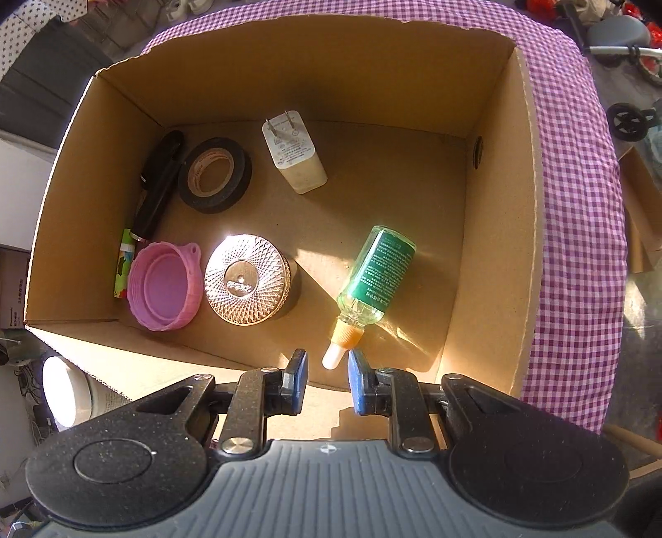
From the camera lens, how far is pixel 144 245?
0.24 m

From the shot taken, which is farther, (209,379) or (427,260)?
(427,260)

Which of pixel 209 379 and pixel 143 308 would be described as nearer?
pixel 209 379

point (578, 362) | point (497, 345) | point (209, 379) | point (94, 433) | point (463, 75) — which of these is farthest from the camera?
point (578, 362)

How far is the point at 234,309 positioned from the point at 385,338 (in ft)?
0.34

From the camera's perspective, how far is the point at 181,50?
0.14 meters

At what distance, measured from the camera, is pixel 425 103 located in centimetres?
17.7

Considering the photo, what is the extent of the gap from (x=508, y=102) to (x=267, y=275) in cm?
16.7

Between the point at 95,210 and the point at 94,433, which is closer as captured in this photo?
the point at 94,433

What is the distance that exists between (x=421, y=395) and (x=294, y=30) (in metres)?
0.18

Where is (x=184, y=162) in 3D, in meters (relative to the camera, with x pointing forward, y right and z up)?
(0.229, -0.124, 0.103)

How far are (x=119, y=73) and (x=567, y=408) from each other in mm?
448

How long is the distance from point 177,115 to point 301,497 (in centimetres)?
29.7

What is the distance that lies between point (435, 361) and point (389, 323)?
4.2cm

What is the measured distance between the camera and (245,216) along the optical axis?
23.1 cm

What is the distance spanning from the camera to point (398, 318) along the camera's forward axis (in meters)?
0.21

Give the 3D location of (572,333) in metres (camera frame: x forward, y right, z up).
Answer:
(0.185, 0.191, -0.040)

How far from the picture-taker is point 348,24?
0.396ft

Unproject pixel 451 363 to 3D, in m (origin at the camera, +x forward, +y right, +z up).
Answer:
(0.175, 0.075, -0.050)

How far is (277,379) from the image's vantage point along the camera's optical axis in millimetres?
95

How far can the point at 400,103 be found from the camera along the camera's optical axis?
0.605 ft

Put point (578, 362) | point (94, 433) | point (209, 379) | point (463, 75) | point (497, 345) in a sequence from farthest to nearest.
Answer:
point (578, 362) → point (463, 75) → point (497, 345) → point (209, 379) → point (94, 433)

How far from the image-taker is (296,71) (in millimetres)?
167
